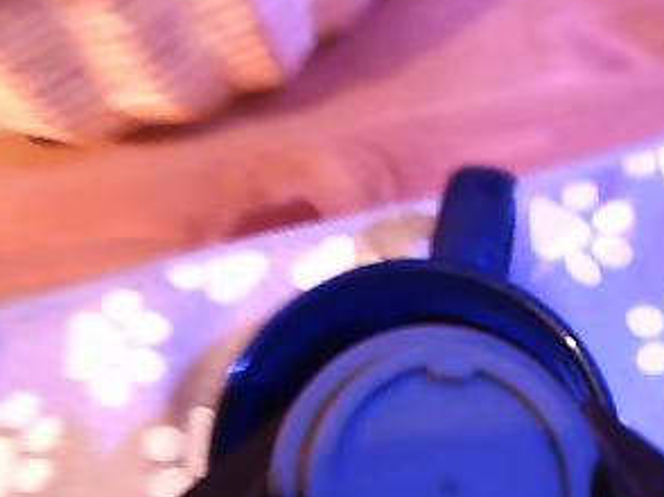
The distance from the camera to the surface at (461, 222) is 224 millimetres.
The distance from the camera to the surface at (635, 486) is 100 millimetres.
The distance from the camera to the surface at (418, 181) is 320 millimetres.
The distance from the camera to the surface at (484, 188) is 230 millimetres.
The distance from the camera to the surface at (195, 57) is 280 millimetres.
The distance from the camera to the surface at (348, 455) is 105 millimetres.
